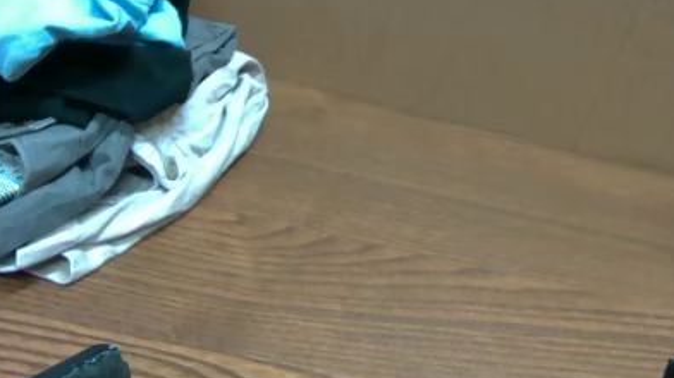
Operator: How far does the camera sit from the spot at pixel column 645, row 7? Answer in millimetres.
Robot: That's 525 mm.
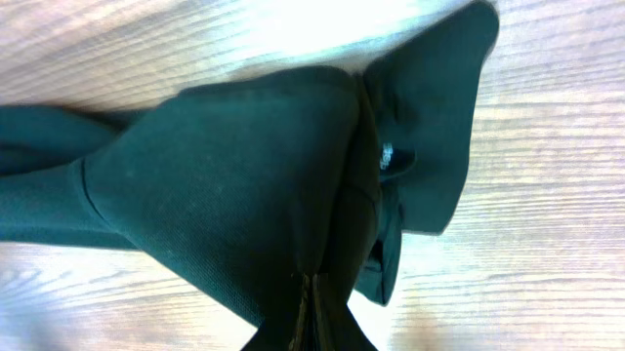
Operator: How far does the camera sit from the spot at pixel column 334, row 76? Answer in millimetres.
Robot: That's 240 mm.
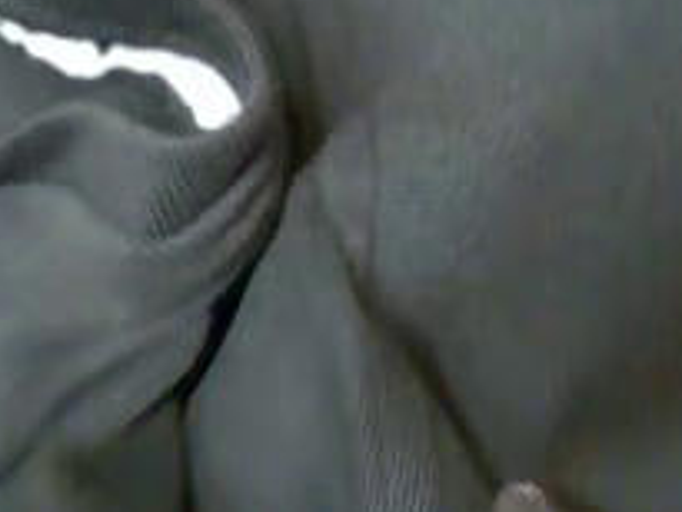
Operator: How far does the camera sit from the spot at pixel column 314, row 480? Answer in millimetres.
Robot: That's 163 mm.
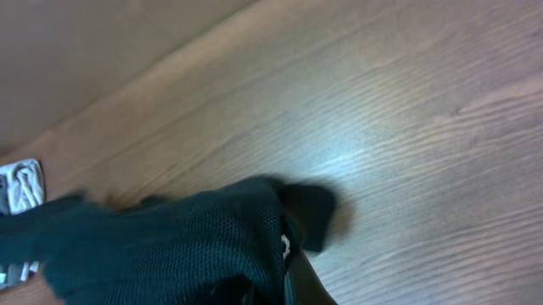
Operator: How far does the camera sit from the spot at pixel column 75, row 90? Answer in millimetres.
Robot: That's 639 mm.
